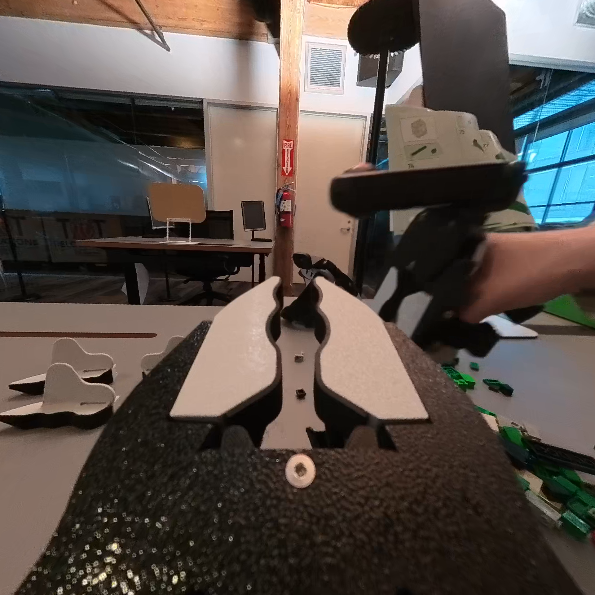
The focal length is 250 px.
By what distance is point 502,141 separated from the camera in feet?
1.556

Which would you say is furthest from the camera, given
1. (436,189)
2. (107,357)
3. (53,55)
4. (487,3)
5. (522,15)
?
(53,55)

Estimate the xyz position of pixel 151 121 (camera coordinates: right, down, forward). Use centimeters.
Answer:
(-197.7, -237.9, 337.1)

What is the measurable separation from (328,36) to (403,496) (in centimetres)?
444.2

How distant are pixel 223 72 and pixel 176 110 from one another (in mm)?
789

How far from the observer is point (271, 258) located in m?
3.828

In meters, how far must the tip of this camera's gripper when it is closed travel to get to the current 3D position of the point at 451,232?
0.111

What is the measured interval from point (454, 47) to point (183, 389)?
616 mm

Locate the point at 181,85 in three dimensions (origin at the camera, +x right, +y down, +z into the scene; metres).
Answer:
(-1.475, -2.696, 3.182)

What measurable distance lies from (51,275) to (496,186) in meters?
5.388

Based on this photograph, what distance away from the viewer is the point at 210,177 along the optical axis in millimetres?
3491

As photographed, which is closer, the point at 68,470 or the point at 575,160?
the point at 68,470

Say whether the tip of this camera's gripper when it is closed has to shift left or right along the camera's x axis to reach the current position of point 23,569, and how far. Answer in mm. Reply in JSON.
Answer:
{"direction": "left", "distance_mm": 152}

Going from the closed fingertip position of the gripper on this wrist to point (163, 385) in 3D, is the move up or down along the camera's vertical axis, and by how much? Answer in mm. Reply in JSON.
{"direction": "down", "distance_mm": 34}

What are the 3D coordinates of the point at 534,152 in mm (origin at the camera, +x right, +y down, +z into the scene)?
(4348, -2668, 4587)

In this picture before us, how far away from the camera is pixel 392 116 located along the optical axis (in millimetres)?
348

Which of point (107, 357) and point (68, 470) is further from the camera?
point (107, 357)

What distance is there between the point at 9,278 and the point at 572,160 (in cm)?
862.0

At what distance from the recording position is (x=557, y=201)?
13.914 feet

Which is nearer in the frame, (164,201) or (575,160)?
(164,201)

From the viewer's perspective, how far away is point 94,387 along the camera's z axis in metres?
0.237

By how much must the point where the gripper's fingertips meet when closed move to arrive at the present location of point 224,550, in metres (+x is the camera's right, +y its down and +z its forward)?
(-0.012, 0.050, -0.104)

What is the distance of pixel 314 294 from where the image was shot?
0.122 metres

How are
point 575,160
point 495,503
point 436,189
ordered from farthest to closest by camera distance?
point 575,160 → point 436,189 → point 495,503

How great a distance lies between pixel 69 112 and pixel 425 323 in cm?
502.5

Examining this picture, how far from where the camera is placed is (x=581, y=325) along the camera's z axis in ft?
1.643

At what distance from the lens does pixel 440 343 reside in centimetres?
19.2
